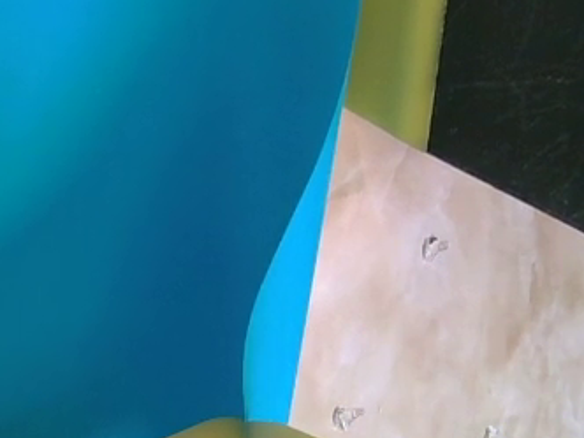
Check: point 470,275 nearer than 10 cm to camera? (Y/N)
N

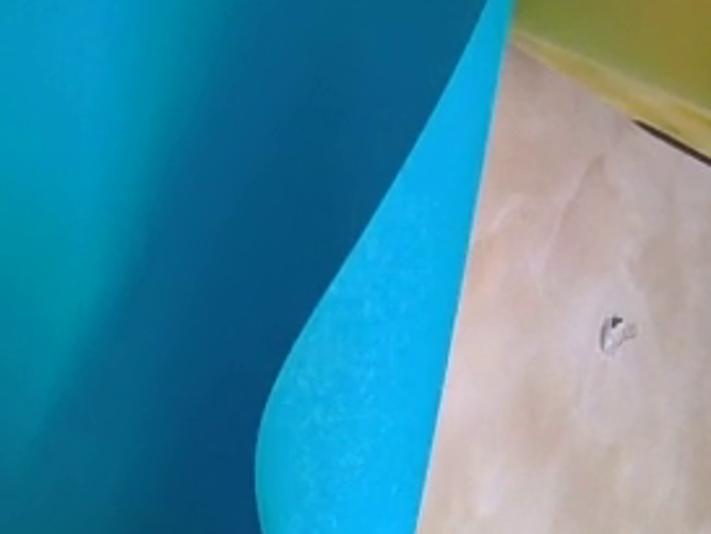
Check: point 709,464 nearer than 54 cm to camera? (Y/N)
Y

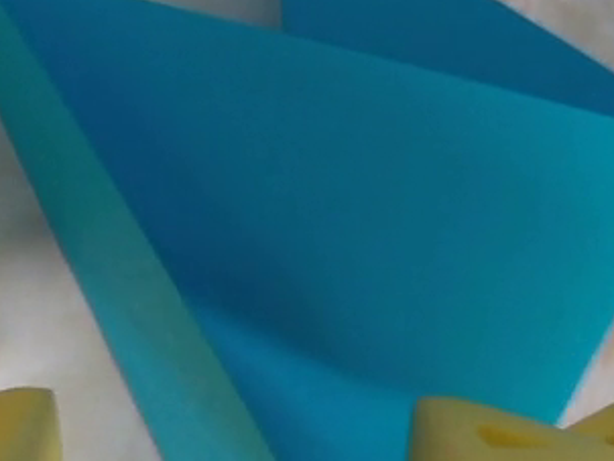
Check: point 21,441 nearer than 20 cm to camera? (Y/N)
Y

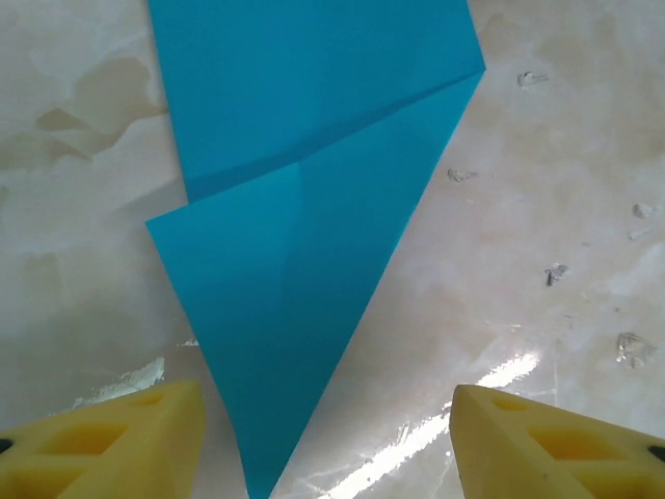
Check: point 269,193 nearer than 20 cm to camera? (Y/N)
Y

